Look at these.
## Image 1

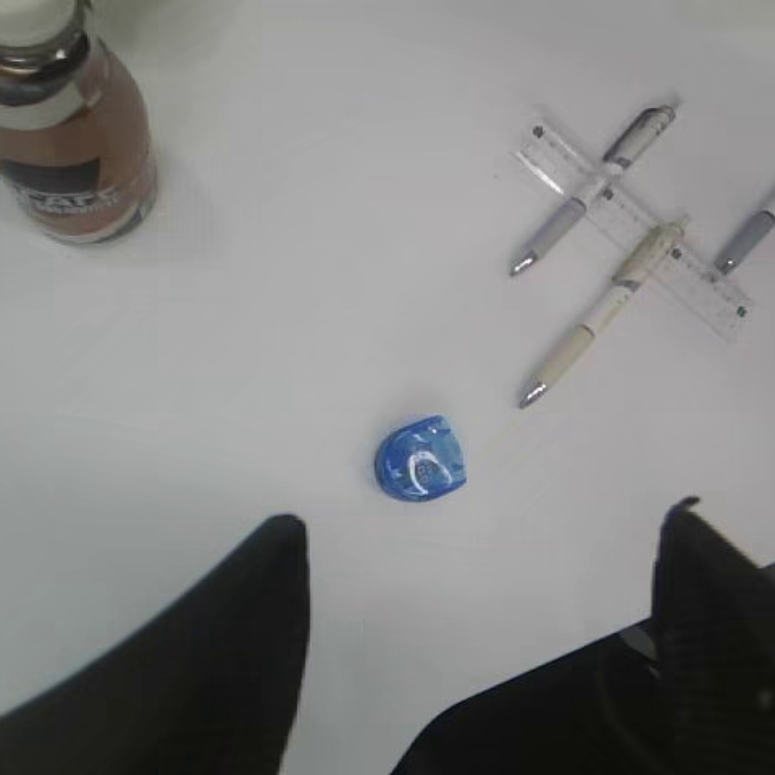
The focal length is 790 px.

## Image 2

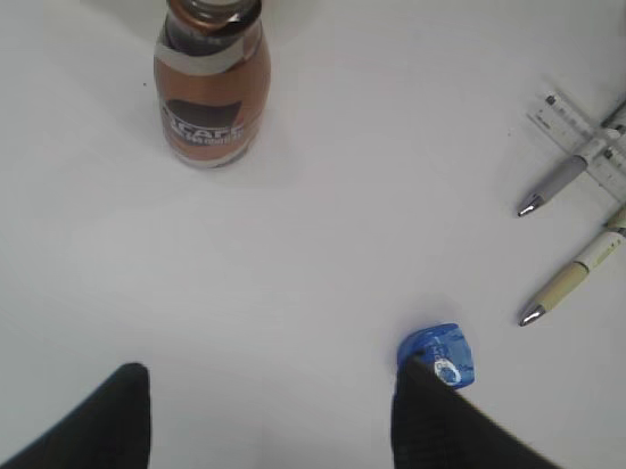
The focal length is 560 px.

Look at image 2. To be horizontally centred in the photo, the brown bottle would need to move right.
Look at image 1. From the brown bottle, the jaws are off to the right as seen in the photo.
